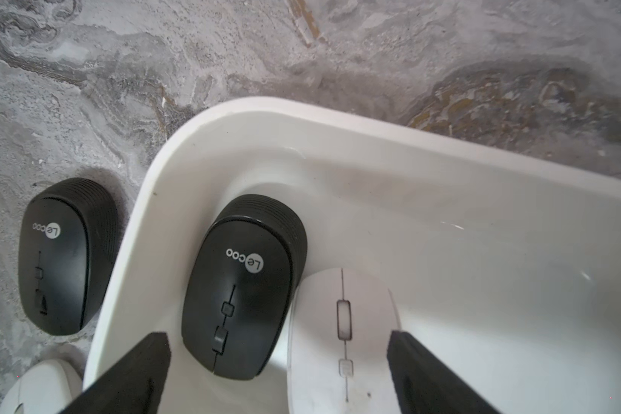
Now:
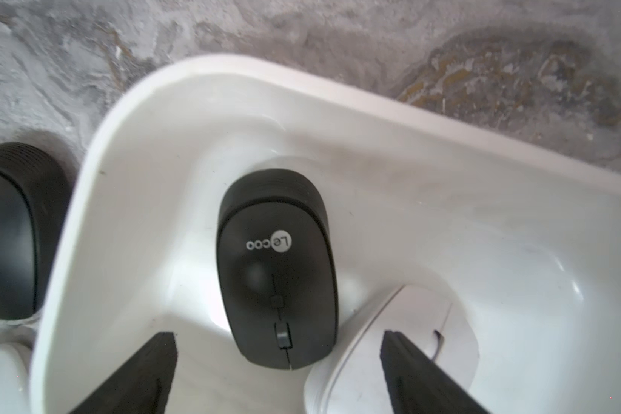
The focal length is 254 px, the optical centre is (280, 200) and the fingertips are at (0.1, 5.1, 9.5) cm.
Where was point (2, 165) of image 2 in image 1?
[68, 196]
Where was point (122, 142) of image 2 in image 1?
[171, 170]
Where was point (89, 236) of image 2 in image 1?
[140, 249]
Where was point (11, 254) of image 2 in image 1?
[67, 273]
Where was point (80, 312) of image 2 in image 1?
[128, 318]
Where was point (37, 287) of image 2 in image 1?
[86, 303]
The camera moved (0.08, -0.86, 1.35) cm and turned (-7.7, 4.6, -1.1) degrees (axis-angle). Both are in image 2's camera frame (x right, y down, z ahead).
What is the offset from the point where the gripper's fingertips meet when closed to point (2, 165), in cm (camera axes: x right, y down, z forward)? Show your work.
Same point in image 1: (68, 196)
Lens distortion: small
Corrected for the turn = (68, 196) rotated by (7.7, -4.6, 1.1) degrees = (28, 155)
Disparity in x = 28 - 2 = 26 px
Pixels from centre = 28 - 280 = -252 px
Depth = (focal length * move right - pixels from centre * move ahead) / disparity = (254 * 0.08 - (-252) * 1.35) / 26 = (20.32 - (-340.2)) / 26 = 360.52 / 26 = 13.9 cm
Right of the camera = (x - centre x) * depth / focal length = (2 - 280) * 13.9 / 254 = -15.2 cm
Down from the camera = (y - centre y) * depth / focal length = (165 - 200) * 13.9 / 254 = -1.9 cm
Offset = (right, down, depth) - fingertips = (-15.2, -1.9, 13.9) - (0.1, 5.1, 9.5) = (-15.3, -7.0, 4.4) cm
Between the fingers? no
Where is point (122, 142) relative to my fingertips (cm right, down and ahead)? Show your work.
Same point in image 1: (171, 170)
Lens distortion: small
Corrected for the turn = (171, 170) rotated by (7.7, -4.6, 1.1) degrees = (144, 130)
Disparity in x = 144 - 122 = 22 px
Pixels from centre = 144 - 280 = -136 px
Depth = (focal length * move right - pixels from centre * move ahead) / disparity = (254 * 0.08 - (-136) * 1.35) / 22 = (20.32 - (-183.6)) / 22 = 203.92 / 22 = 9.3 cm
Right of the camera = (x - centre x) * depth / focal length = (122 - 280) * 9.3 / 254 = -5.8 cm
Down from the camera = (y - centre y) * depth / focal length = (142 - 200) * 9.3 / 254 = -2.1 cm
Offset = (right, down, depth) - fingertips = (-5.8, -2.1, 9.3) - (0.1, 5.1, 9.5) = (-5.9, -7.2, -0.2) cm
Between the fingers? no
